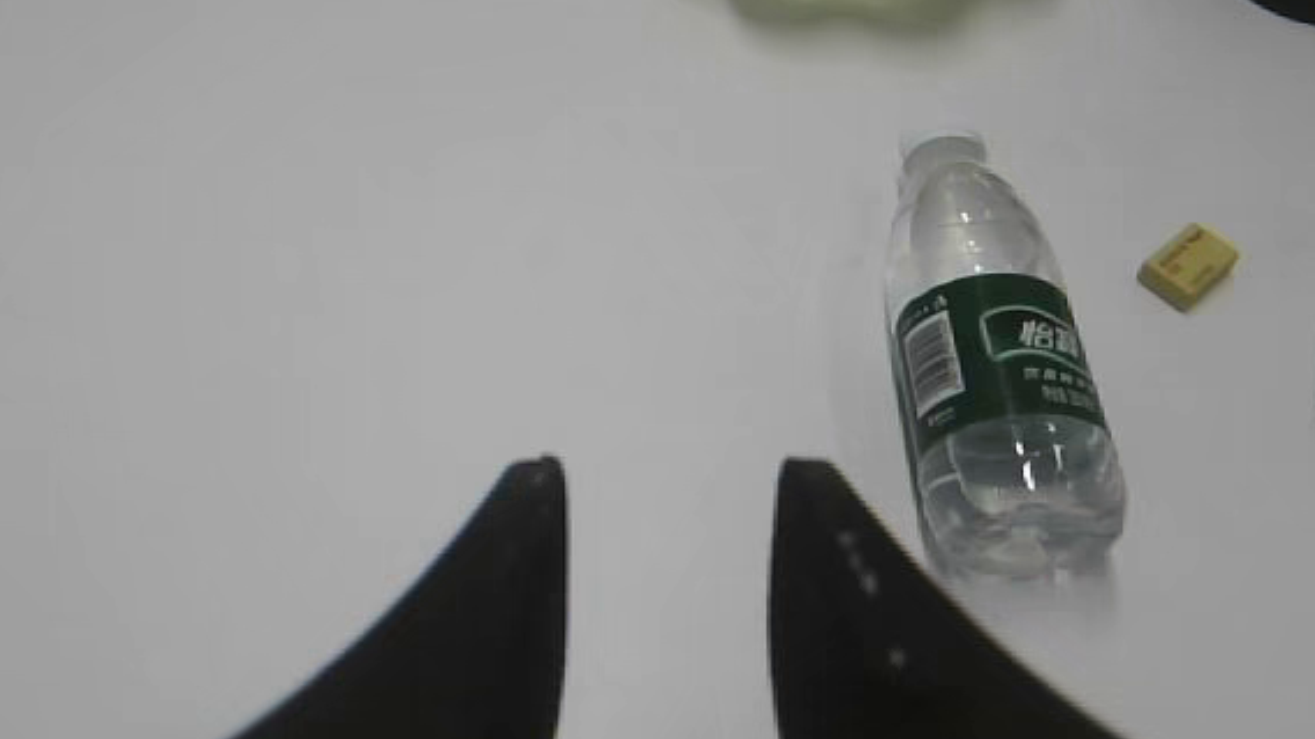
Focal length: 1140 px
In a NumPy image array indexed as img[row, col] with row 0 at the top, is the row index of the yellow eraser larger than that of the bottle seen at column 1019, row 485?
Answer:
no
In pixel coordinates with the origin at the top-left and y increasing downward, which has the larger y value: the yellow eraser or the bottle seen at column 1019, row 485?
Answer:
the bottle
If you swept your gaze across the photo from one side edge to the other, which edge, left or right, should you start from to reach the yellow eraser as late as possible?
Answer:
left
